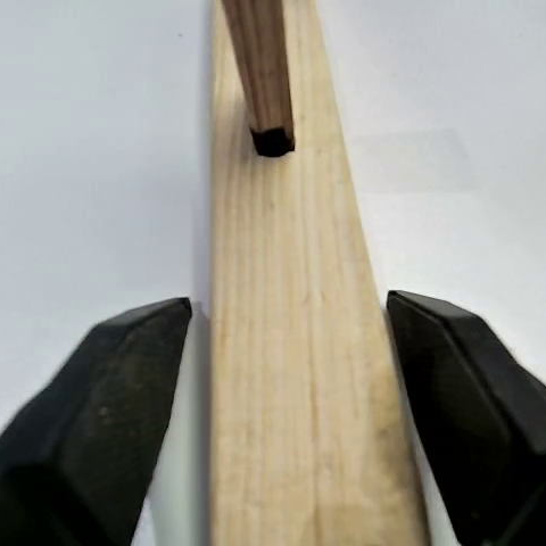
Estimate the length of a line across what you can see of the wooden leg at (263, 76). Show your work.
Real span ≈ 1.1 cm
Edge pixels: (241, 79), (288, 74)
Span in pixels = sqrt((288 - 241)^2 + (79 - 74)^2) = 47 px
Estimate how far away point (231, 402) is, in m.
0.078
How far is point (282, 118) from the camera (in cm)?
9.4
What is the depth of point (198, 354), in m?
0.100
